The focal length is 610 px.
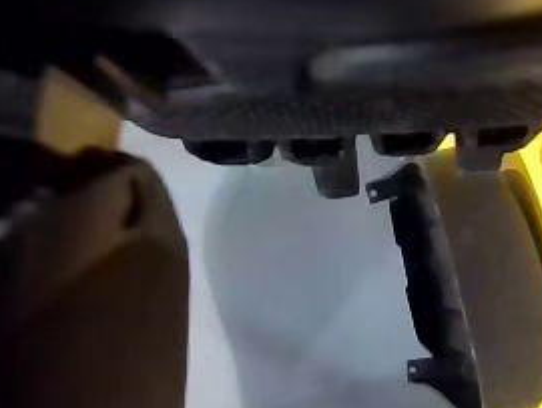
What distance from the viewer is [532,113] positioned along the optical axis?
7.6 centimetres

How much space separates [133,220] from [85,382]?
0.049ft

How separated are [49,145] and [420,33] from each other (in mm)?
34

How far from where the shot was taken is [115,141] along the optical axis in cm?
6.8

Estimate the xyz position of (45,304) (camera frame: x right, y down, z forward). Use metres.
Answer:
(-0.017, 0.008, 0.047)

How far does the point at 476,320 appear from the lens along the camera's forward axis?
8.47 inches

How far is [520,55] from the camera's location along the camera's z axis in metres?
0.058

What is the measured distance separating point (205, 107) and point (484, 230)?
172 mm

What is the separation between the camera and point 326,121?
7.7 cm

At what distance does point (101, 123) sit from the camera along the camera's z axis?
0.211ft

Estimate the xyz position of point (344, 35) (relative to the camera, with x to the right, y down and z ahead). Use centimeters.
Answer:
(0.7, -1.5, 5.6)

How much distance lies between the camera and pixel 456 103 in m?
0.069

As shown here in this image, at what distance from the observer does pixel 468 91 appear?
0.215ft

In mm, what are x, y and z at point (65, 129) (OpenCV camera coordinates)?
(-19, -6, 58)

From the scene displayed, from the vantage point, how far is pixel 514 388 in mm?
219
